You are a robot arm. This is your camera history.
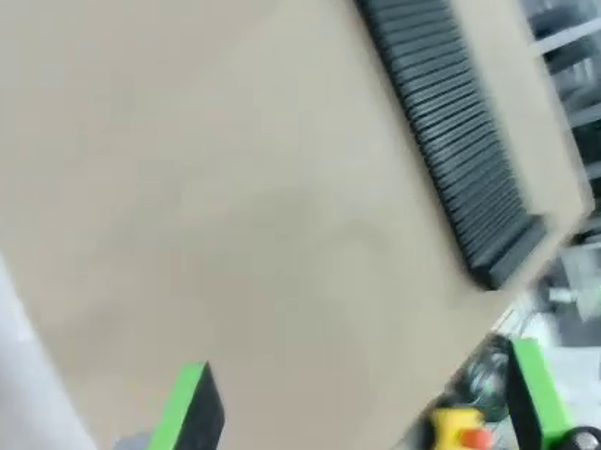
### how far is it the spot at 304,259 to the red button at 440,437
~41.2cm

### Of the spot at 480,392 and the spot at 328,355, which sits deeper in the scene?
The spot at 480,392 lies farther out.

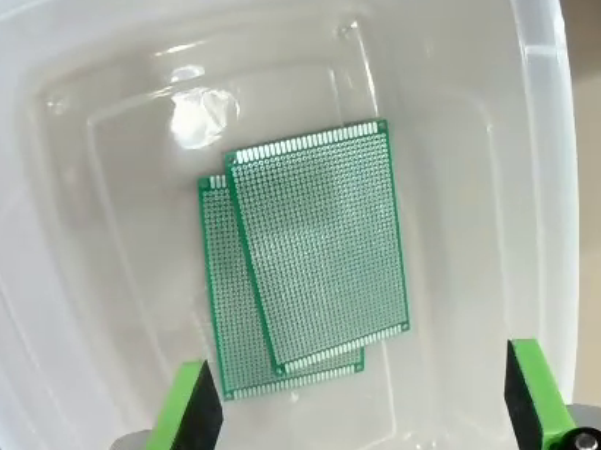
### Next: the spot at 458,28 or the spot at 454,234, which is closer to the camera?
The spot at 458,28 is nearer.

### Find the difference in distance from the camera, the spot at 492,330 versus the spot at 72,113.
by 4.3cm

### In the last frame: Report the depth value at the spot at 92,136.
Close to 21.4cm.

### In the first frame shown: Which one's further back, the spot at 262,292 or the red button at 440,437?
Probably the red button at 440,437.

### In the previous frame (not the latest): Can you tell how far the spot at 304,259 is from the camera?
About 52.1cm from the camera.

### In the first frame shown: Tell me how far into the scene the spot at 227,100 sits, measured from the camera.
The camera is 49.1cm from the spot at 227,100.

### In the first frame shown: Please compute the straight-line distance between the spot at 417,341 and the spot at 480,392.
Straight line: 32.5cm.

